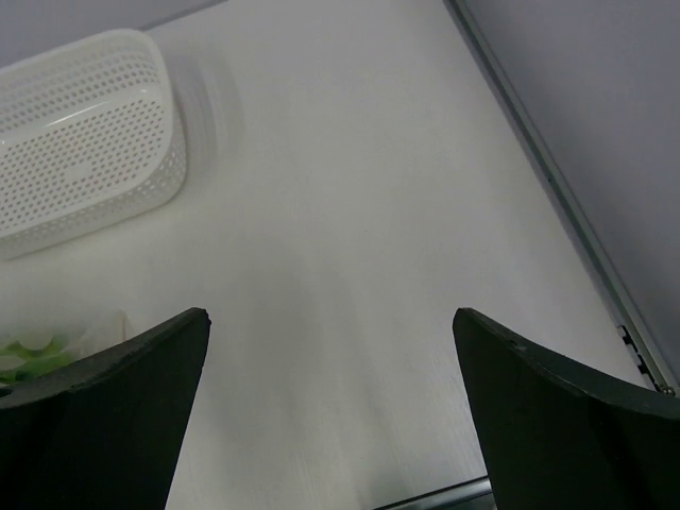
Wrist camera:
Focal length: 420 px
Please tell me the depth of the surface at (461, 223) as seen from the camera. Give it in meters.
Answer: 0.461 meters
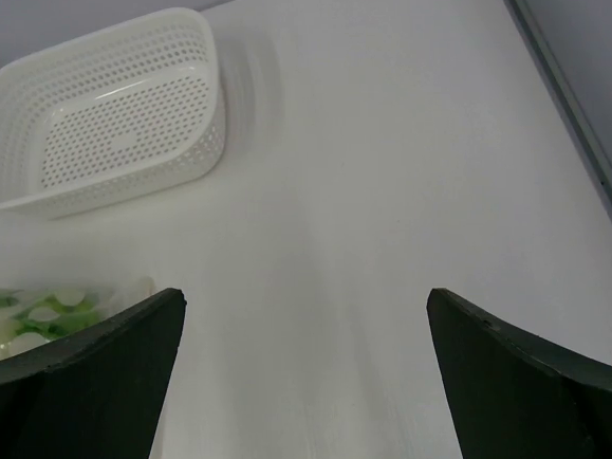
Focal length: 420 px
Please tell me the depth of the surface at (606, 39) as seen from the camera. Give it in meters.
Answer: 0.402 meters
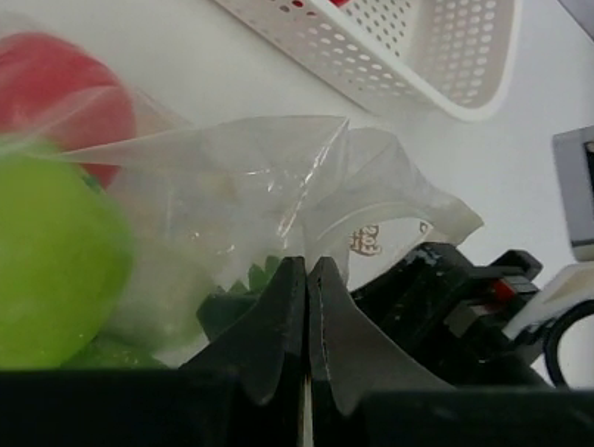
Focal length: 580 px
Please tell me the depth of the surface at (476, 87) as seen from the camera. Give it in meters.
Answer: 0.437 meters
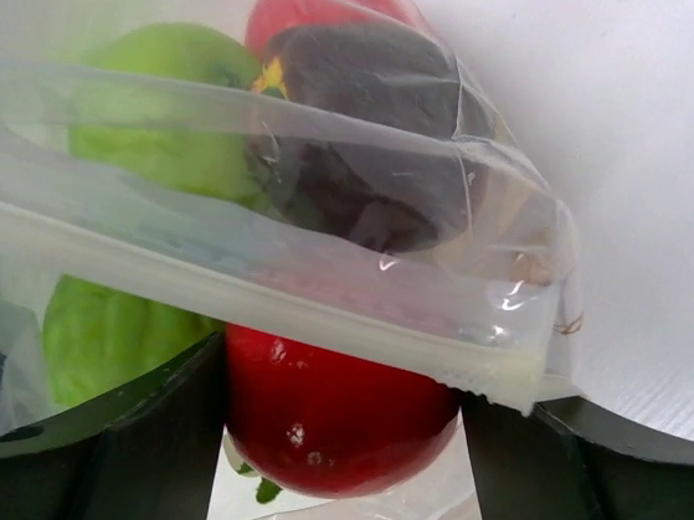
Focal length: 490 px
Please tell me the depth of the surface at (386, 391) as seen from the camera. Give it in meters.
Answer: 0.111 meters
